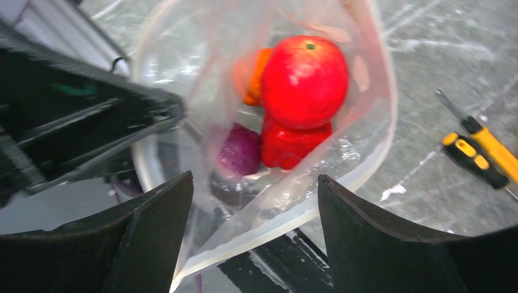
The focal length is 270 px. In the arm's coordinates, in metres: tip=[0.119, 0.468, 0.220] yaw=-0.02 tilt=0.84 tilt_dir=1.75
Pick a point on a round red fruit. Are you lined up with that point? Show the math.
Round red fruit: at (305, 80)
Spot straight below the gripper: (286, 157)
Offset right in the picture ≈ 0.024 m
Offset up in the picture ≈ 0.068 m
Picture right, in the arm's axes = (cos(yaw), sin(yaw)) = (cos(-0.02), sin(-0.02)) = (1.000, -0.020)
Picture up, in the arm's axes = (-sin(yaw), cos(yaw)) = (0.020, 1.000)
Move = offset right * picture right + offset up * picture up = 0.024 * (1.000, -0.020) + 0.068 * (0.020, 1.000) = (0.025, 0.068) m
Goal = tip + move = (0.119, 0.468) + (0.025, 0.068) = (0.144, 0.536) m
Distance to move = sqrt(0.025^2 + 0.068^2) = 0.072 m
Lined up (within 0.02 m)? 0.072 >= 0.02, so no
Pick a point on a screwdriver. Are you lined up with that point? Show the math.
Screwdriver: at (482, 143)
Spot straight below the gripper: (286, 157)
Offset right in the picture ≈ 0.216 m
Offset up in the picture ≈ 0.013 m
Picture right, in the arm's axes = (cos(yaw), sin(yaw)) = (cos(-0.02), sin(-0.02)) = (1.000, -0.020)
Picture up, in the arm's axes = (-sin(yaw), cos(yaw)) = (0.020, 1.000)
Move = offset right * picture right + offset up * picture up = 0.216 * (1.000, -0.020) + 0.013 * (0.020, 1.000) = (0.216, 0.009) m
Goal = tip + move = (0.119, 0.468) + (0.216, 0.009) = (0.335, 0.477) m
Distance to move = sqrt(0.216^2 + 0.009^2) = 0.216 m
Lined up (within 0.02 m)? 0.216 >= 0.02, so no
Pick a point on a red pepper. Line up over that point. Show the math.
Red pepper: at (289, 147)
Spot straight below the gripper: (286, 157)
Offset right in the picture ≈ 0.005 m
Offset up in the picture ≈ 0.010 m
Picture right, in the arm's axes = (cos(yaw), sin(yaw)) = (cos(-0.02), sin(-0.02)) = (1.000, -0.020)
Picture up, in the arm's axes = (-sin(yaw), cos(yaw)) = (0.020, 1.000)
Move = offset right * picture right + offset up * picture up = 0.005 * (1.000, -0.020) + 0.010 * (0.020, 1.000) = (0.005, 0.010) m
Goal = tip + move = (0.119, 0.468) + (0.005, 0.010) = (0.124, 0.478) m
Distance to move = sqrt(0.005^2 + 0.010^2) = 0.011 m
Lined up to begin with (within 0.02 m)? 0.011 < 0.02, so yes
